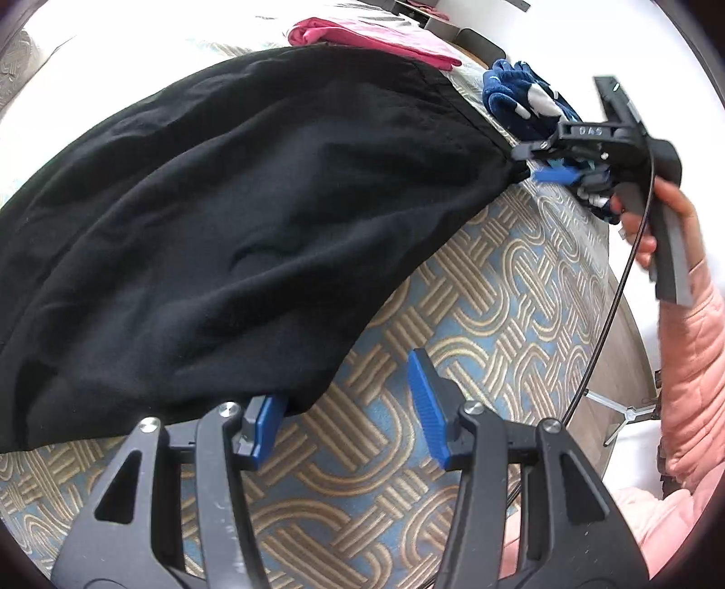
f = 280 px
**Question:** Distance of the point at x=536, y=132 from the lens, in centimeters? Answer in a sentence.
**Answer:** From the viewpoint of this photo, the point at x=536, y=132 is 29.2 centimeters away.

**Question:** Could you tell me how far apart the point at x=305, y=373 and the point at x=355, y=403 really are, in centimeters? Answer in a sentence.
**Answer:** The vector from the point at x=305, y=373 to the point at x=355, y=403 has a length of 4.2 centimeters.

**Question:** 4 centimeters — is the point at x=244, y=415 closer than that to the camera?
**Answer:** No

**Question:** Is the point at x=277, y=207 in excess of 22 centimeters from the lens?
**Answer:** No

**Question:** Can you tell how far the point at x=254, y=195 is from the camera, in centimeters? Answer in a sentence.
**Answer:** From the viewpoint of this photo, the point at x=254, y=195 is 12.9 centimeters away.

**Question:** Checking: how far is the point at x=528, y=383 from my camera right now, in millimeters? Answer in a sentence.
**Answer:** The point at x=528, y=383 sits 159 millimeters from the camera.

